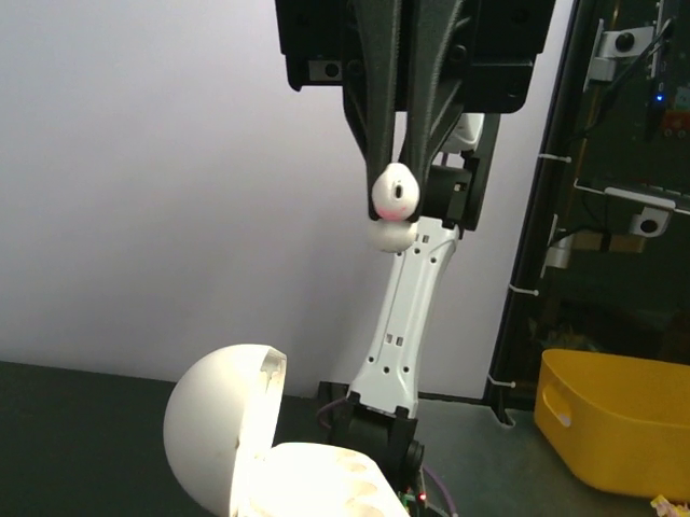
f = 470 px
Need depth of point column 633, row 337 from the camera.
Answer:
82.9 cm
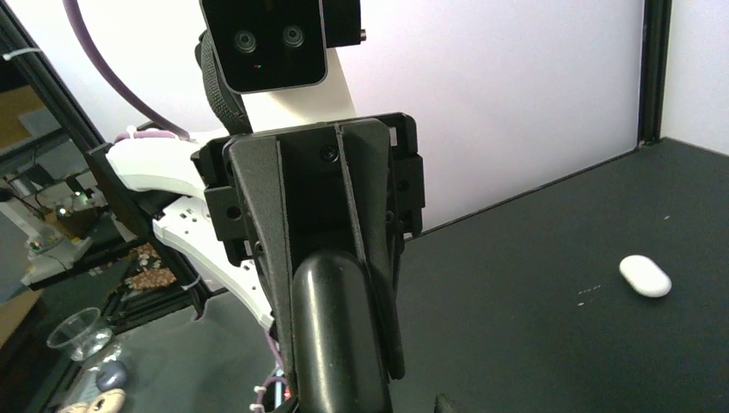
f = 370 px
Need depth of point column 597, row 280 from the camera.
Answer:
51.7 cm
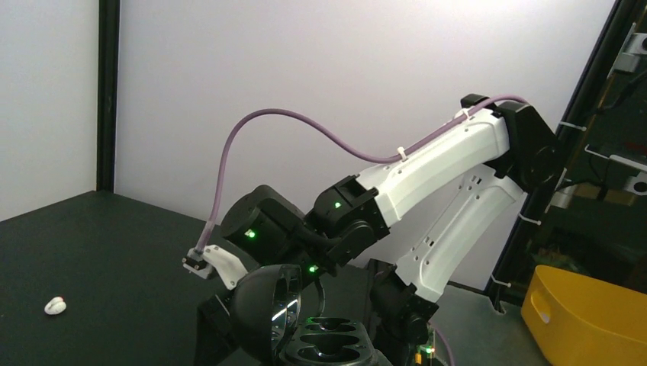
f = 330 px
Need depth of point column 17, row 351 from the camera.
Answer:
40.2 cm
